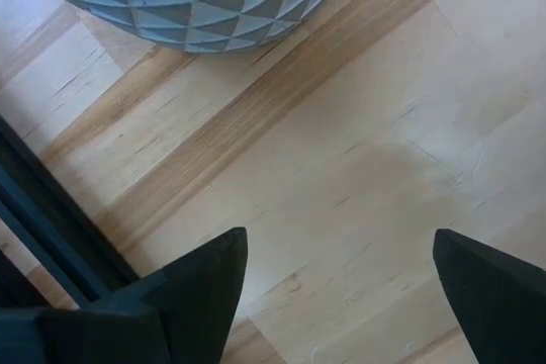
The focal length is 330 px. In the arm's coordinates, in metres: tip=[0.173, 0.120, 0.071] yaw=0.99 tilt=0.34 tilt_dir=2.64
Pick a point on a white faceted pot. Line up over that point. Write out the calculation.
White faceted pot: pixel (226, 20)
Spot straight below the gripper: (334, 220)
Gap right in the picture ≈ -0.039 m
Gap up in the picture ≈ 0.076 m
Picture right, in the arm's axes = (cos(yaw), sin(yaw)) = (cos(0.99), sin(0.99)) = (0.549, 0.836)
Picture up, in the arm's axes = (-sin(yaw), cos(yaw)) = (-0.836, 0.549)
Move = gap right × picture right + gap up × picture up = -0.039 × (0.549, 0.836) + 0.076 × (-0.836, 0.549) = (-0.085, 0.009) m
Goal = tip + move = (0.173, 0.120) + (-0.085, 0.009) = (0.088, 0.129) m
Length of the move = √((-0.085)² + 0.009²) = 0.085 m
Already lined up (within 0.02 m)? 0.085 ≥ 0.02, so no
